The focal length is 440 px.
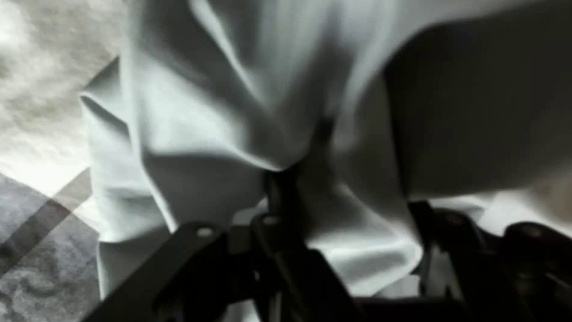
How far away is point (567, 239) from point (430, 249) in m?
0.034

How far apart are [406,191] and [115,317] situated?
0.309 ft

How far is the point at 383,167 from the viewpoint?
5.35 inches

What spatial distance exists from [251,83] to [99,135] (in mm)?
60

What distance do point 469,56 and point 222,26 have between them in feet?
0.237

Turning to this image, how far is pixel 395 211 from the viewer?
13.7cm

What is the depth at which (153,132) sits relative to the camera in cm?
13.9

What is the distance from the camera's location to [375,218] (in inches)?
5.47

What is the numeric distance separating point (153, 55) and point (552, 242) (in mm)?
121

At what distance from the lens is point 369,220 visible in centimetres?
14.0

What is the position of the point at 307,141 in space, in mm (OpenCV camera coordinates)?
(6, -6, 139)

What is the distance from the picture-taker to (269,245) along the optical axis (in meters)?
0.114

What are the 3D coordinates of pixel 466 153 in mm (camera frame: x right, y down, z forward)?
(54, -2, 139)

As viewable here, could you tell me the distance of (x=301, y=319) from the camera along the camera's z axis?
3.32 inches

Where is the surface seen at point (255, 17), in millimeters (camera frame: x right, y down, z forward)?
(-9, -43, 130)

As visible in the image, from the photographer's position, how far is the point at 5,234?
168mm

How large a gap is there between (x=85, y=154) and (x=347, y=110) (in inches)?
3.75

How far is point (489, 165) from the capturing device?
13.9 centimetres
